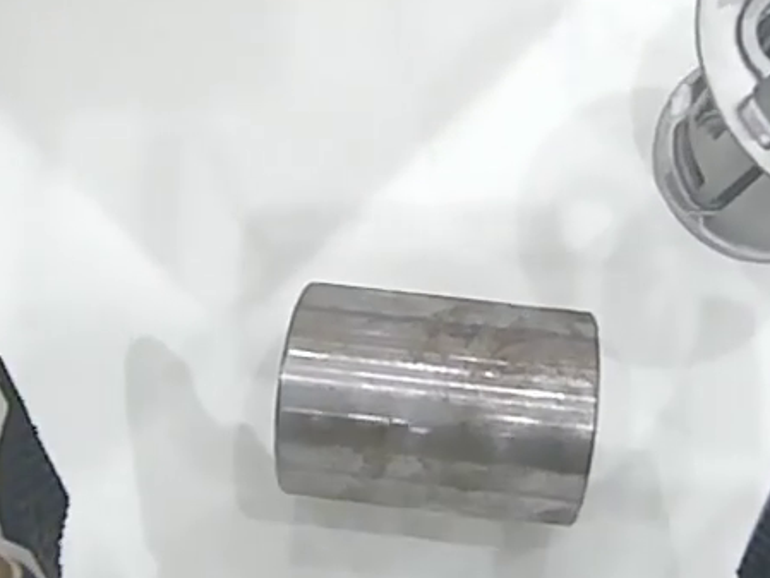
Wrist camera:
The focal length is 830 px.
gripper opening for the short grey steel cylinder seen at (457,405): 0.035 meters
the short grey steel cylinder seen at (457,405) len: 0.050 meters
